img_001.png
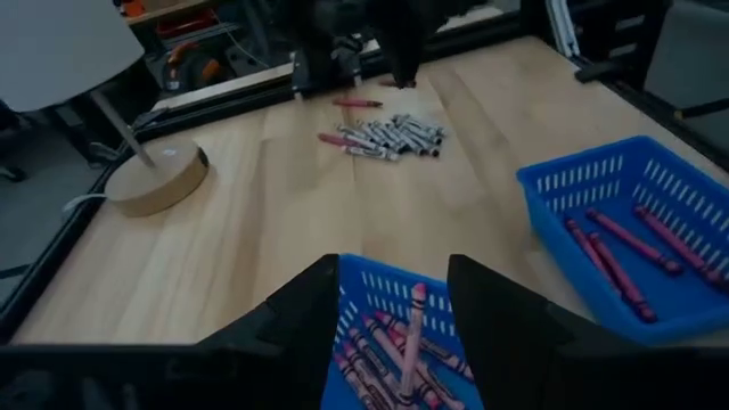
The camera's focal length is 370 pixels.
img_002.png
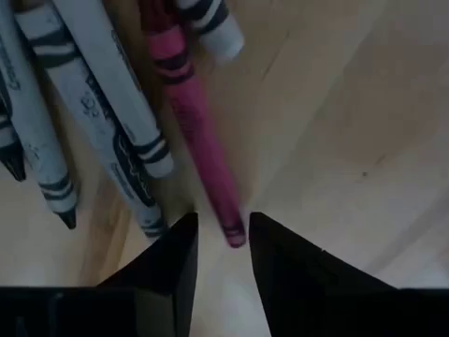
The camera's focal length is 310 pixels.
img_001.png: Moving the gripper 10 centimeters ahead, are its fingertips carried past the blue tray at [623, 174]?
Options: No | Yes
No

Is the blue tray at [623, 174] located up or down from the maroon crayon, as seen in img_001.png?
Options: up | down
up

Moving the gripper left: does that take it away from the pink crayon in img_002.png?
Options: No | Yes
No

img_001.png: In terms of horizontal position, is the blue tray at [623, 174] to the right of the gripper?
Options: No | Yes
Yes

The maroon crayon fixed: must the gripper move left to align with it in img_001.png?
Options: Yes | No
No

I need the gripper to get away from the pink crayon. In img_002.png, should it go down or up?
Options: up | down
down

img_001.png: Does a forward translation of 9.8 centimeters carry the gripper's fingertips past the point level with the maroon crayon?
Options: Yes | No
No

